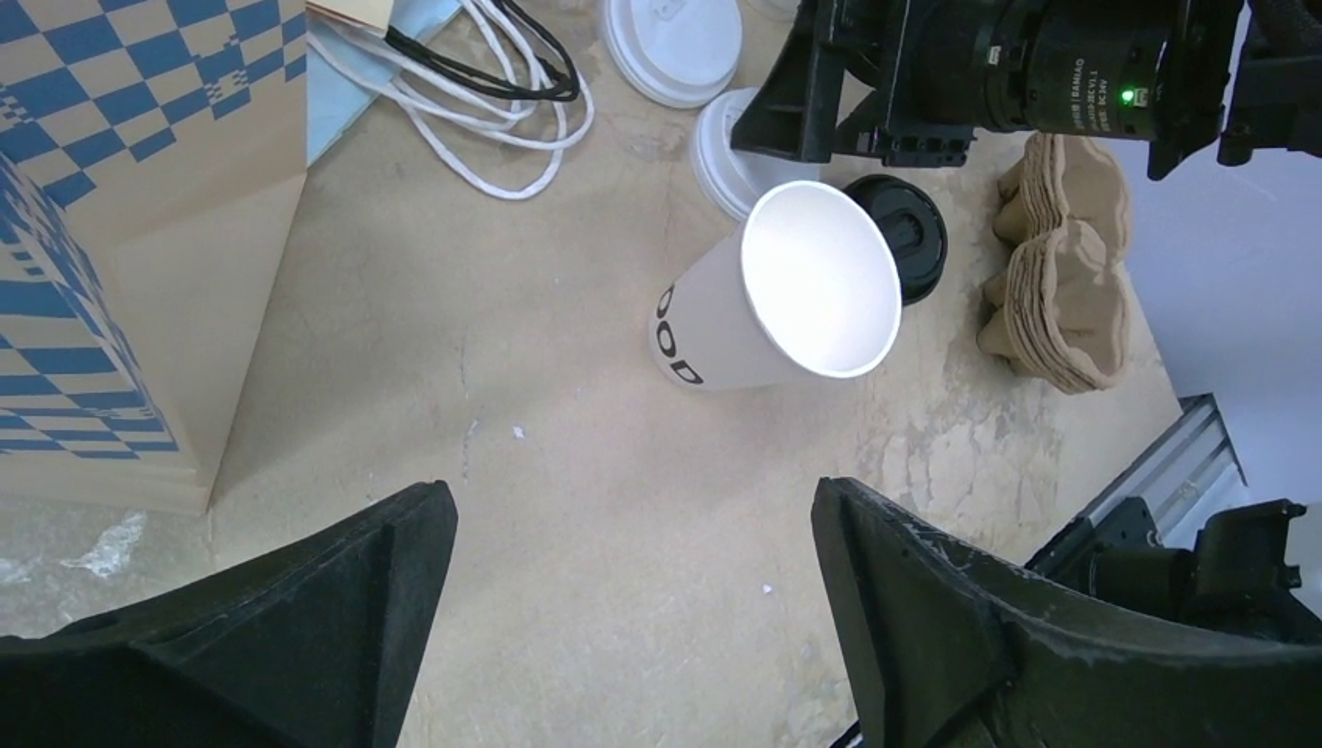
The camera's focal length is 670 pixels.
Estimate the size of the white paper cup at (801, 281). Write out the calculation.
Physical span: about 11.2 cm
Edges: (663, 294), (896, 273)
Span in pixels = sqrt((896 - 663)^2 + (294 - 273)^2) = 234 px
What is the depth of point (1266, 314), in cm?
61.2
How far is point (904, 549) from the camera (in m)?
0.101
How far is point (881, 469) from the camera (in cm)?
43.6
